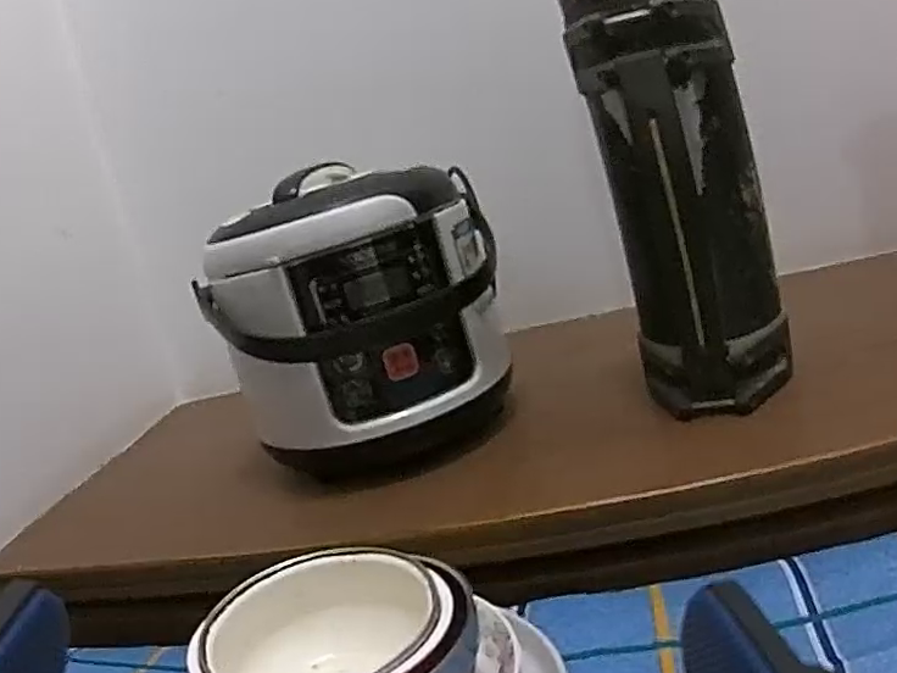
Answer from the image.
Prompt: 400 mm wide hole, the rice cooker pass or not
Write 1 for yes and 0 for no.
Response: 1

Prompt: Of the black flask and the rice cooker, which sits deeper in the scene?
Response: the rice cooker

Prompt: Next, the distance between the rice cooker at (x=346, y=294) and the black flask at (x=645, y=34).
Response: around 254 mm

